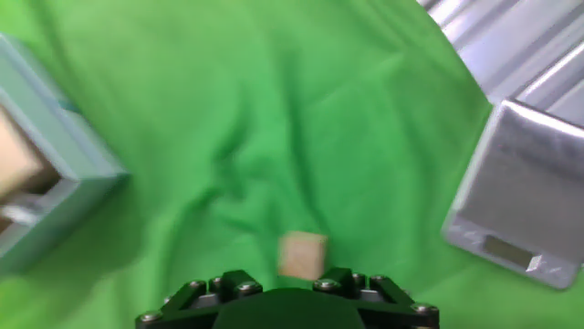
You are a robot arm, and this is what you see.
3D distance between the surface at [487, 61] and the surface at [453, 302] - 0.202 metres
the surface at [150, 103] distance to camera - 0.363 metres
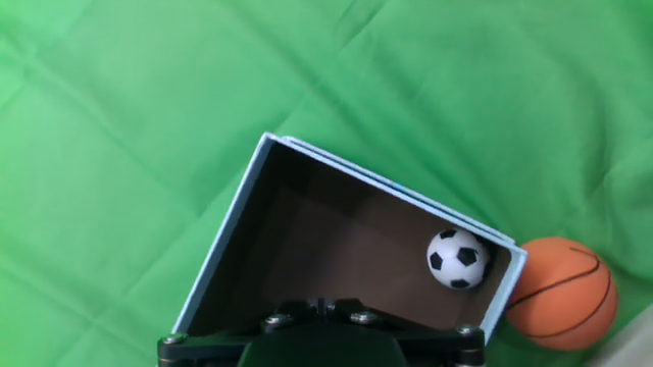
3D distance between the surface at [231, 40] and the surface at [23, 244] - 0.223 metres
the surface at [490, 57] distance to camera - 0.297 metres
